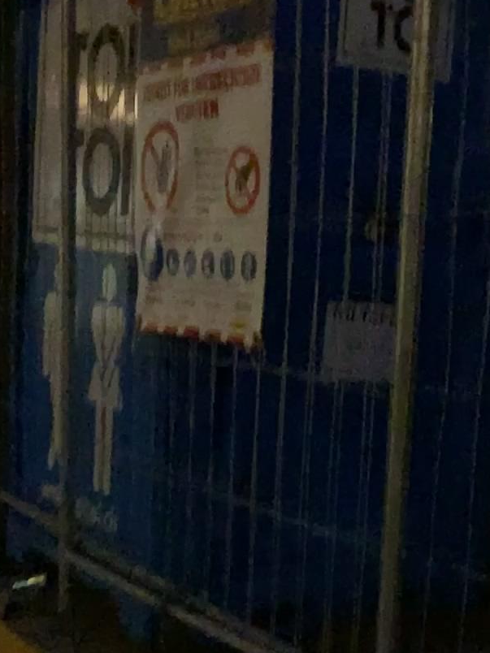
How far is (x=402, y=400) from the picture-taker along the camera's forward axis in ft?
7.64

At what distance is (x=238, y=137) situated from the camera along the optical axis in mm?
2795

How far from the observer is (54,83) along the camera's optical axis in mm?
3914

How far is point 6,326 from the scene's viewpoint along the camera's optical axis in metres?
4.31

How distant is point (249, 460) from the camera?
10.2ft

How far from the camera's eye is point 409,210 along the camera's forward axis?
233 cm

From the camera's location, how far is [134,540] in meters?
3.47

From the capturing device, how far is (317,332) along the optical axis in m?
2.57

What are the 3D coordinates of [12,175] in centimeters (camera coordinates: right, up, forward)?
(-74, 48, 428)

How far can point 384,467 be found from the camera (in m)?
2.30
